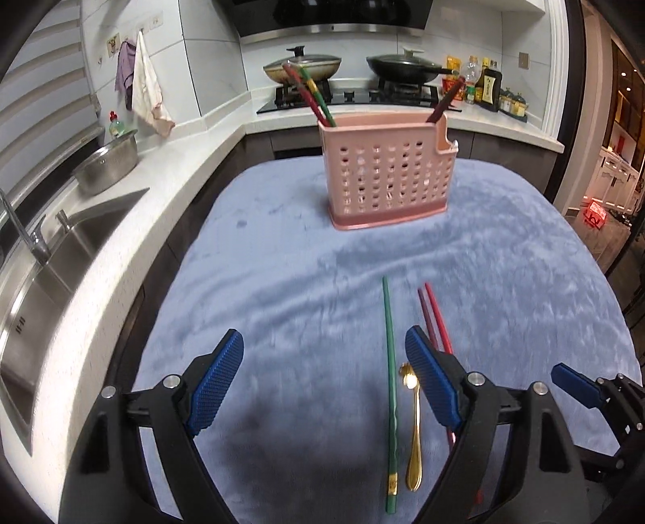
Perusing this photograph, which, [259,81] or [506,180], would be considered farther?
[259,81]

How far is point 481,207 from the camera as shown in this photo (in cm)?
34.6

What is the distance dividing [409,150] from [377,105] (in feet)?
1.98

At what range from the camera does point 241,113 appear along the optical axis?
0.81m

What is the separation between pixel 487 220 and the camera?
32.3 centimetres

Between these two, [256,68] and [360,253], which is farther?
[256,68]

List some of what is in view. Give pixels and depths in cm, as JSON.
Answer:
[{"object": "green chopstick", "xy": [391, 354], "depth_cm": 21.2}, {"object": "pink holder", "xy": [389, 177], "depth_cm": 29.6}, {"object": "blue cloth", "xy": [281, 283], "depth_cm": 28.1}]

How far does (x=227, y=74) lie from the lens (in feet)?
2.59

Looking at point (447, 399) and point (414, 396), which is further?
point (414, 396)

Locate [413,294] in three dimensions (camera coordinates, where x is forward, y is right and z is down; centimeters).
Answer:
(25.4, 9.8, 3.6)

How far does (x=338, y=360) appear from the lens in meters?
0.21

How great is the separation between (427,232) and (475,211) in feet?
0.36

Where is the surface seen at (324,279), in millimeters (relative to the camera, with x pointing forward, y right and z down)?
(281, 3, 20)

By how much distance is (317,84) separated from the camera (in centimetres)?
83.4

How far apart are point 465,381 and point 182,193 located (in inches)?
19.37

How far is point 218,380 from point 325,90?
3.572 feet

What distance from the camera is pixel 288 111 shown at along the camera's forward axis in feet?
2.39

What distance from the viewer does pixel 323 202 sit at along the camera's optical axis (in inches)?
15.67
